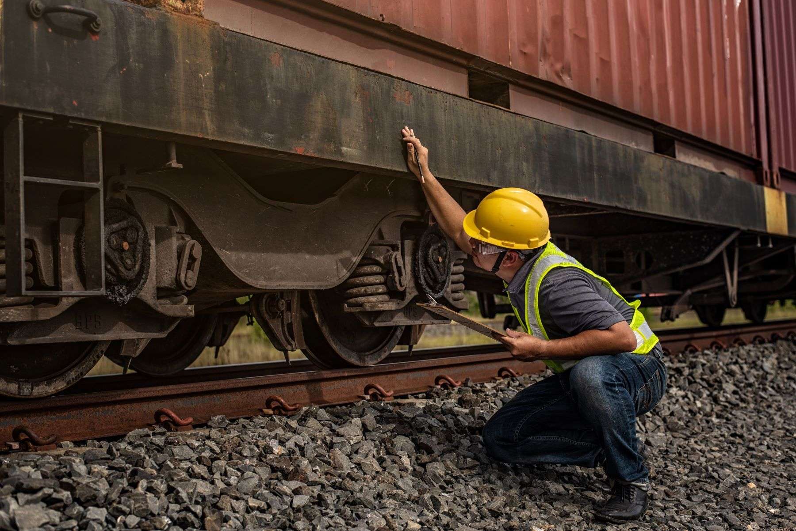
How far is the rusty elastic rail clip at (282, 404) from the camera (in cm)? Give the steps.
Edges: (265, 403), (302, 406)
True size ≈ 19.8 cm
Size in pixels = √((302 − 265)² + (406 − 403)²) = 37 px
Focal length ≈ 740 px
Depth = focal length × true size / size in pixels = 740 × 19.8 / 37 = 396.0 cm
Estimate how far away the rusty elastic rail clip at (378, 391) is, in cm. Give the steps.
Edges: (363, 391), (393, 393)
True size ≈ 18.3 cm
Size in pixels = √((393 − 363)² + (393 − 391)²) = 30 px
Depth = focal length × true size / size in pixels = 740 × 18.3 / 30 = 451.4 cm
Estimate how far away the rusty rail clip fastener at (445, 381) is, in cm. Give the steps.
Edges: (433, 382), (461, 384)
True size ≈ 18.4 cm
Size in pixels = √((461 − 433)² + (384 − 382)²) = 28 px
Depth = focal length × true size / size in pixels = 740 × 18.4 / 28 = 486.3 cm
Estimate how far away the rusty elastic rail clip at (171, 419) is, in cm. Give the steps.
Edges: (154, 413), (192, 428)
True size ≈ 19.4 cm
Size in pixels = √((192 − 154)² + (428 − 413)²) = 41 px
Depth = focal length × true size / size in pixels = 740 × 19.4 / 41 = 350.1 cm
